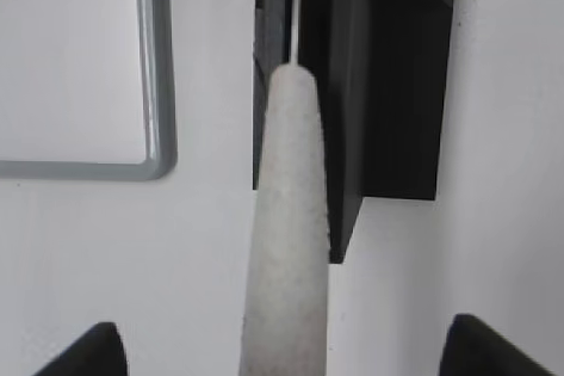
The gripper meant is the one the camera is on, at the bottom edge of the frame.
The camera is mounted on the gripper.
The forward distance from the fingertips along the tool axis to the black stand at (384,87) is 141 millimeters.
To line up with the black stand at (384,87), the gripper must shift right.
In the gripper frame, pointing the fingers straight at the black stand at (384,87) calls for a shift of 43 millimeters right and 33 millimeters up.
